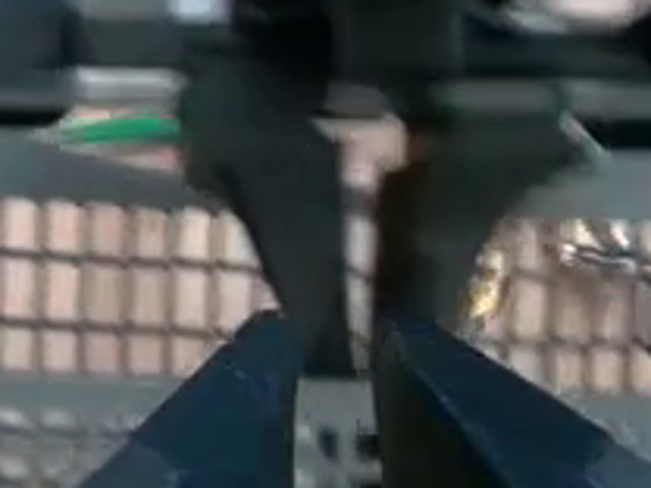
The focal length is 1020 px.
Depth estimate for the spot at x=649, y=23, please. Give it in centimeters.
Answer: 21.9
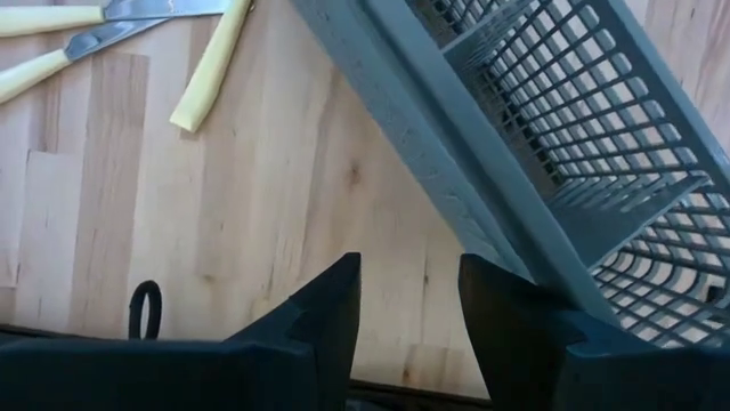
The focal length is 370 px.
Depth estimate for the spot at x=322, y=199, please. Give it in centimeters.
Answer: 29.6
